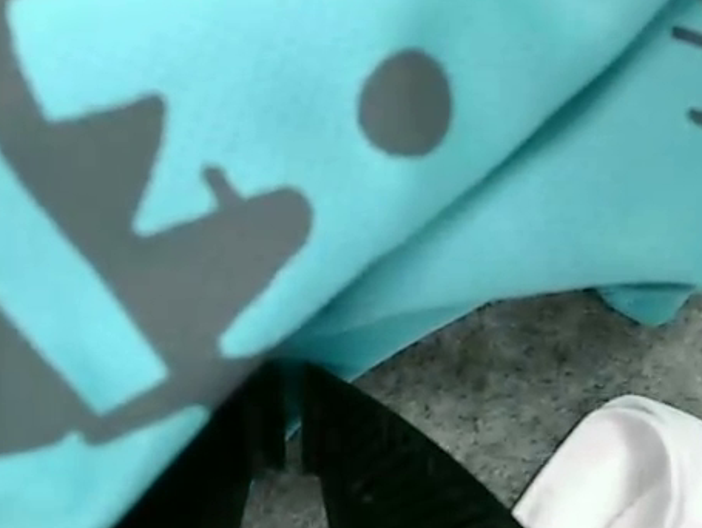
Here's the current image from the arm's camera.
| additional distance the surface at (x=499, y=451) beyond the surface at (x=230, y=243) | 2 in |
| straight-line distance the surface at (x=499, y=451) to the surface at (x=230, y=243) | 3 in |
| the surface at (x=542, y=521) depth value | 5 in |
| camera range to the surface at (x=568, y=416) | 5 in |
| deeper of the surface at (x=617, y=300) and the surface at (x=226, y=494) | The surface at (x=617, y=300) |
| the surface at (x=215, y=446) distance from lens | 4 in |
